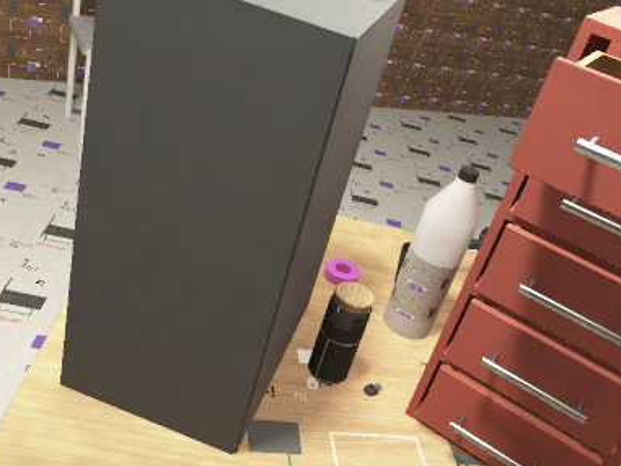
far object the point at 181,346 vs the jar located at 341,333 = The jar located at 341,333
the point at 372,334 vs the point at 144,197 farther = The point at 372,334
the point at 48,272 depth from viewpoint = 2.03 meters
